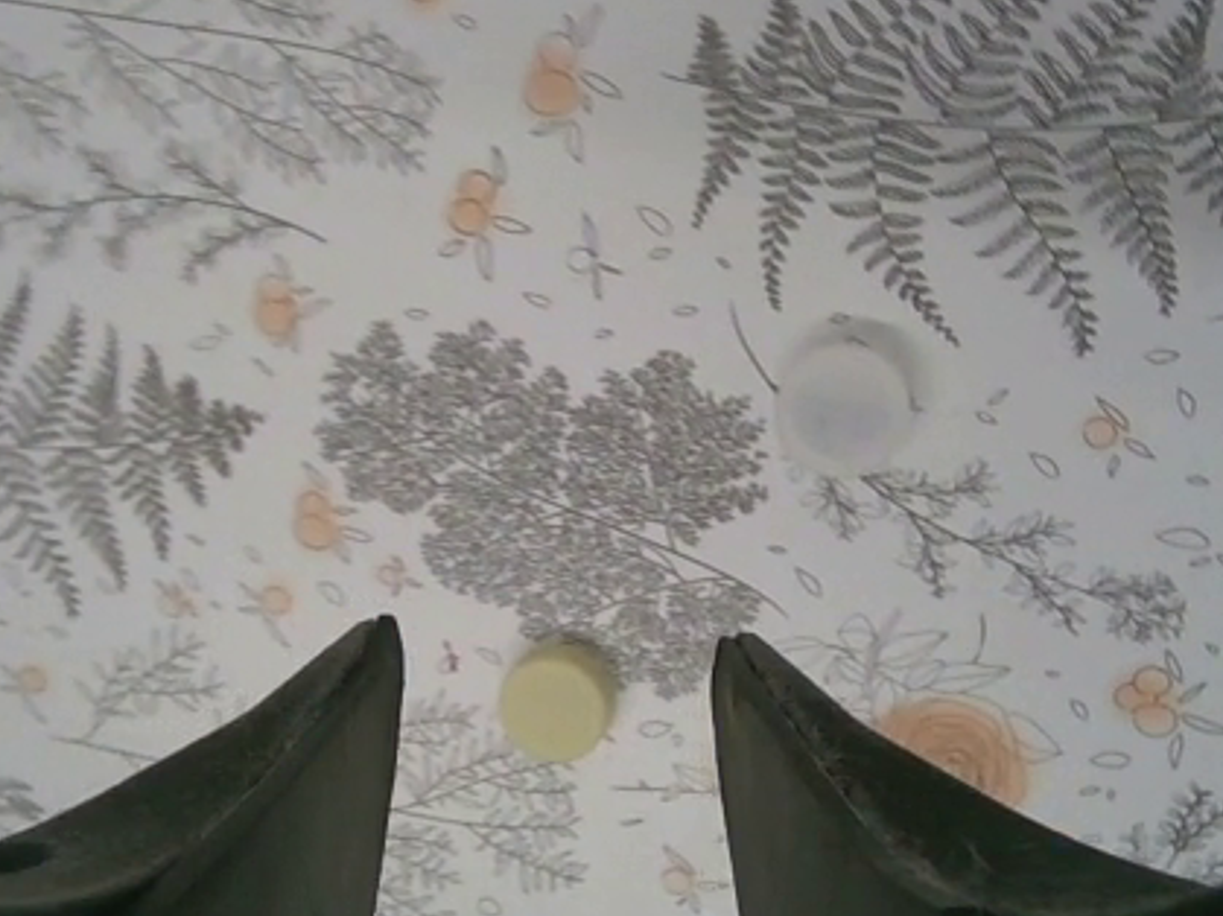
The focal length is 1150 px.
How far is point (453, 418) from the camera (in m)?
0.31
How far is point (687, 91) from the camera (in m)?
0.28
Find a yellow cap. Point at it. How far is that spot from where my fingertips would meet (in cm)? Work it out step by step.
Where the fingertips would meet: at (552, 648), depth ≈ 14.9 cm
Yellow cap: at (561, 698), depth ≈ 29.9 cm
Ahead = object depth - fingertip depth = 29.9 - 14.9 = 15.0 cm
Right of the fingertips ≈ 0.1 cm
Down from the fingertips ≈ 3.3 cm
Total distance = √(ahead² + right² + down²) = √(15.0² + 0.1² + 3.3²) = 15.4 cm
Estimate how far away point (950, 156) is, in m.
0.27
